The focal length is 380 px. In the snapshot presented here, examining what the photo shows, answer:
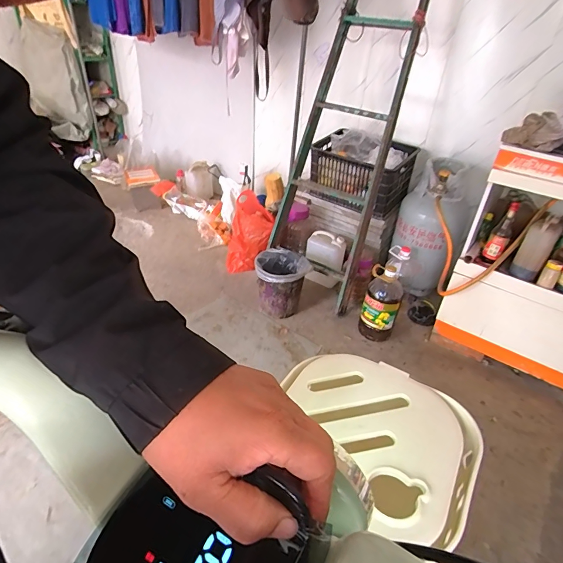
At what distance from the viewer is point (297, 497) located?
0.220 m

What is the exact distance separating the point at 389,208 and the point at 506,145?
2.261 feet

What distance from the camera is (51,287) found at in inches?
8.95

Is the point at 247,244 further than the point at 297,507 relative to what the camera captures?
Yes

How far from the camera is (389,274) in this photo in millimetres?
1577

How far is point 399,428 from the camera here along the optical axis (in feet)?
1.940

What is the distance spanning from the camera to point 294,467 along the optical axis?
8.78 inches

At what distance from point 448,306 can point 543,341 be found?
344 millimetres

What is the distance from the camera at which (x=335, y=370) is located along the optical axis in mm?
697

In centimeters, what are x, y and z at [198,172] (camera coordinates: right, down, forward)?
(-59.3, -77.8, 269.7)

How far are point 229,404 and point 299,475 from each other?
0.197 ft

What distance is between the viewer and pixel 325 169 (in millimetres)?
1952

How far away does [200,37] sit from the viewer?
6.530ft

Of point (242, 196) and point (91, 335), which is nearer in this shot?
point (91, 335)

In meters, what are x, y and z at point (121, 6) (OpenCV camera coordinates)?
(-0.959, -1.646, 2.255)

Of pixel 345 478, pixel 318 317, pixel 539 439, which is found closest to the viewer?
pixel 345 478

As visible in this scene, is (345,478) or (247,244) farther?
(247,244)

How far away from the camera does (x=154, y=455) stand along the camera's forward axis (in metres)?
0.219

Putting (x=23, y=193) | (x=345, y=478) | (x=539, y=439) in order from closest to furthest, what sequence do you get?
(x=23, y=193) < (x=345, y=478) < (x=539, y=439)

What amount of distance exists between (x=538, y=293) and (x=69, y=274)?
1502 millimetres

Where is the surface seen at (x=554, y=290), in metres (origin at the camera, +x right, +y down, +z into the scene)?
(0.929, 0.031, 1.283)

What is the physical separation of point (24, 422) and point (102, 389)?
2.57 inches

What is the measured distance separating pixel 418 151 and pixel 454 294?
0.738 m
